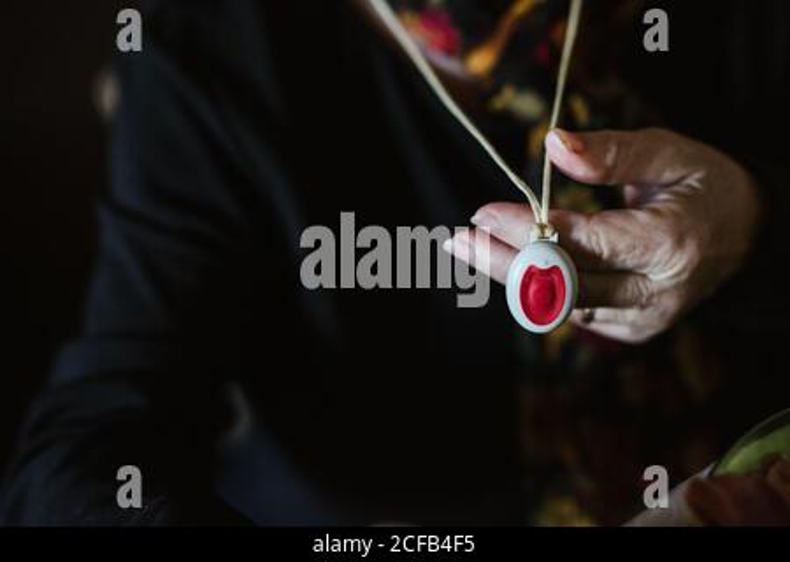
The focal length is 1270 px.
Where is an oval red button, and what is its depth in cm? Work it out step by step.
Pixel: (543, 294)
Edges: (541, 325), (545, 269)
Span in pixels = √((545 − 541)² + (325 − 269)²) = 56 px
Actual span ≈ 2.5 cm
Depth = focal length × actual span / span in pixels = 1270 × 2.5 / 56 = 56.7 cm
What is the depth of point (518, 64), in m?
0.854
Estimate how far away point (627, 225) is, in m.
0.637
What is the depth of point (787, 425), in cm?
58.8
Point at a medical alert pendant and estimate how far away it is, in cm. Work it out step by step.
Pixel: (541, 285)
Edges: (539, 229), (539, 332)
Span in pixels = 332 − 229 = 103 px
Actual span ≈ 4.7 cm
Depth = focal length × actual span / span in pixels = 1270 × 4.7 / 103 = 58.0 cm
